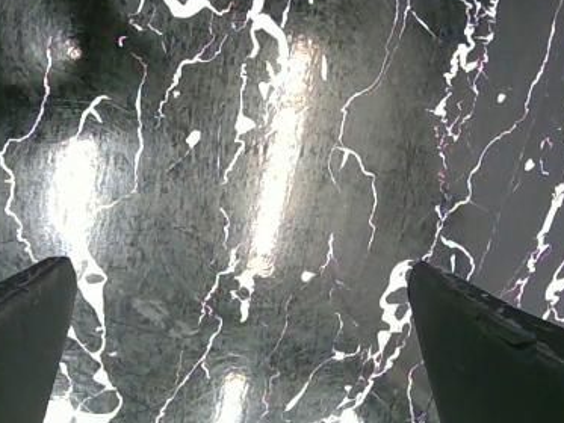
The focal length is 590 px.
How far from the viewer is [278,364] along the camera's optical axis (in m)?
0.288

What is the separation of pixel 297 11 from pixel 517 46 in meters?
0.119

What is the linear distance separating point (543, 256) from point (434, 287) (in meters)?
0.247

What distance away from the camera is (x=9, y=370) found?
0.107m

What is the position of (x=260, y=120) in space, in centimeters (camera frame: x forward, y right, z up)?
(22.9, -0.8, 3.6)

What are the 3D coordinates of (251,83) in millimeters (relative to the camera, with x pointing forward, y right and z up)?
(221, -12, 48)

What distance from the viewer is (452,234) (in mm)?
308

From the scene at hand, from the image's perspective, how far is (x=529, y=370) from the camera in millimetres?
92

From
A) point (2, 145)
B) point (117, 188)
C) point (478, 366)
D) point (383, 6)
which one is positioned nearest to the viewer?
point (478, 366)

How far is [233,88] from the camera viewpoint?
0.716ft

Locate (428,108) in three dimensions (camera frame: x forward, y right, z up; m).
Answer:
(0.266, 0.065, 0.046)

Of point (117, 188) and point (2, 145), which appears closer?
point (2, 145)

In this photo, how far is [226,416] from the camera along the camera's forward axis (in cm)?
28.5

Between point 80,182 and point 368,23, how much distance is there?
127mm

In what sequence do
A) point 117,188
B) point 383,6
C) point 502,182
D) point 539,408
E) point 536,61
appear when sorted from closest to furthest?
point 539,408
point 117,188
point 383,6
point 536,61
point 502,182

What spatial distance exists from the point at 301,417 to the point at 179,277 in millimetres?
120

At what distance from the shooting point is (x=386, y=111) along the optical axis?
0.256 m

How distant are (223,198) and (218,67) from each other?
0.053m

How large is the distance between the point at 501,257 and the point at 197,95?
20.7 cm

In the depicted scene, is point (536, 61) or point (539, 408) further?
point (536, 61)

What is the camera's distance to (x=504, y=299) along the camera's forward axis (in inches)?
13.88

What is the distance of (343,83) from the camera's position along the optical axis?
240 millimetres

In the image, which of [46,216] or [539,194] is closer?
[46,216]
